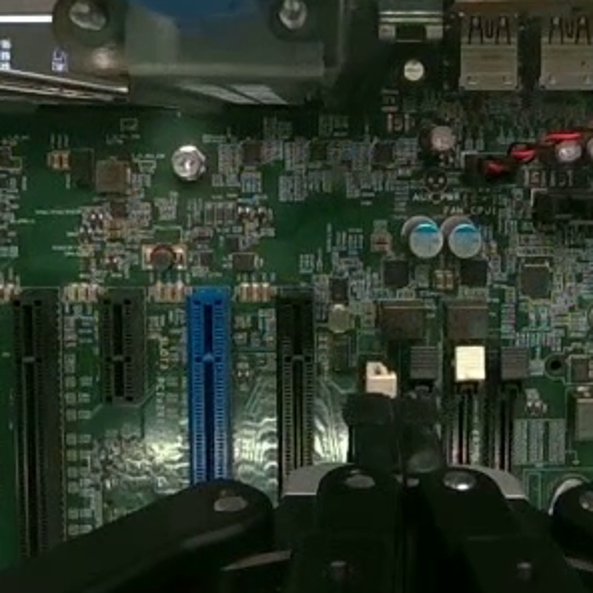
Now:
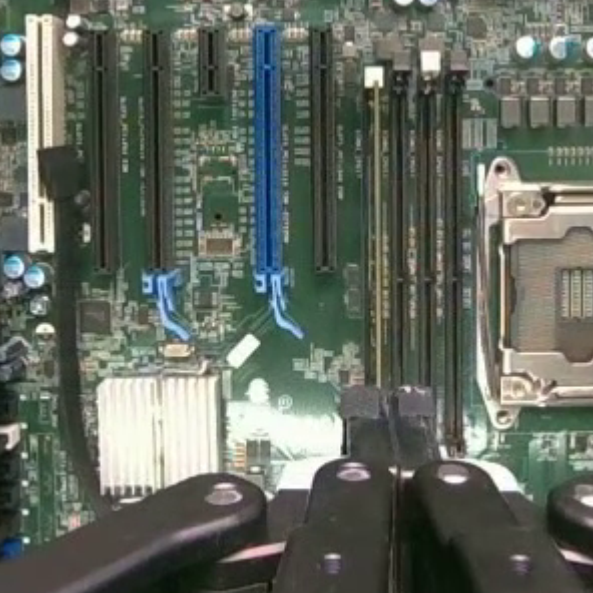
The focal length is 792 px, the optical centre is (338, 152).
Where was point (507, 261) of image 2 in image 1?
out of view
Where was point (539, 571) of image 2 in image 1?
on the gripper
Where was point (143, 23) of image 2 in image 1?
[14, 272]
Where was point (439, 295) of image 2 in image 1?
out of view
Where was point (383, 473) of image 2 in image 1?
on the gripper
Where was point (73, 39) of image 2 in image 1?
out of view
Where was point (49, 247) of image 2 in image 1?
out of view
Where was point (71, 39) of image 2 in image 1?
out of view
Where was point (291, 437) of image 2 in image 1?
out of view
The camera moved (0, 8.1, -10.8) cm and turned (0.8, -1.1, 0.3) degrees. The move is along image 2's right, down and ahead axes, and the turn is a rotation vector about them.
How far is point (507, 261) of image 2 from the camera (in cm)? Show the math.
Same point in image 1: out of view, so can't triangulate
Estimated depth ≈ 29.7 cm
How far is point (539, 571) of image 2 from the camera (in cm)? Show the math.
Same point in image 1: it moves with the camera, so can't triangulate
Estimated depth ≈ 8.1 cm
